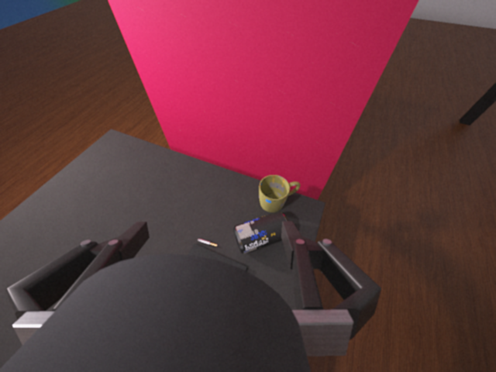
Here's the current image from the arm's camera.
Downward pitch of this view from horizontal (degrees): 55
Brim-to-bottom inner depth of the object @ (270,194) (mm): 66
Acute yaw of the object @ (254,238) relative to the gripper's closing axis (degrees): 20
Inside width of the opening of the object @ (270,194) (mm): 71
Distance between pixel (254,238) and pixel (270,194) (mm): 163
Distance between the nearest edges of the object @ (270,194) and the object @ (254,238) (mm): 14
